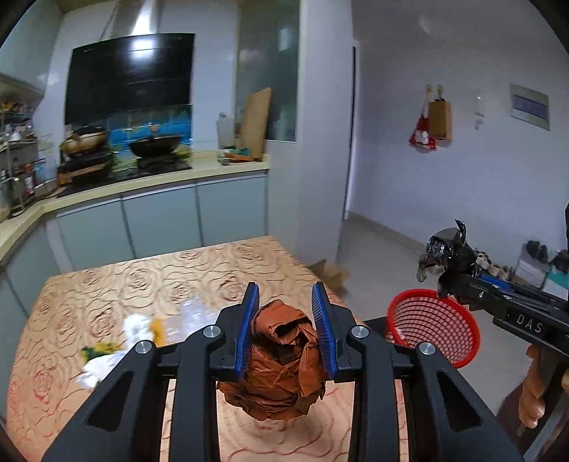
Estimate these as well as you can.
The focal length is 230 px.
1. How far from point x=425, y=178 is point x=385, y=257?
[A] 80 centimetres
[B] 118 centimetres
[A]
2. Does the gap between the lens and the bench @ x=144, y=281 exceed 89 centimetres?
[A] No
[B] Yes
[A]
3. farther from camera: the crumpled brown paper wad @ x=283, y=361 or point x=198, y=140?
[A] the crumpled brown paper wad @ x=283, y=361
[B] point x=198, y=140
[B]
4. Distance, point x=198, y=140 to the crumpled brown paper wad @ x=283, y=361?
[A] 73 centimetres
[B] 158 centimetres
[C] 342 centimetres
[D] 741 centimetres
[B]
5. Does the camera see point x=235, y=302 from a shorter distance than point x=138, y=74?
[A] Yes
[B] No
[A]
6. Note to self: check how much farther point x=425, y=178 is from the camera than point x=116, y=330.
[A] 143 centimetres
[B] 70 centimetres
[A]
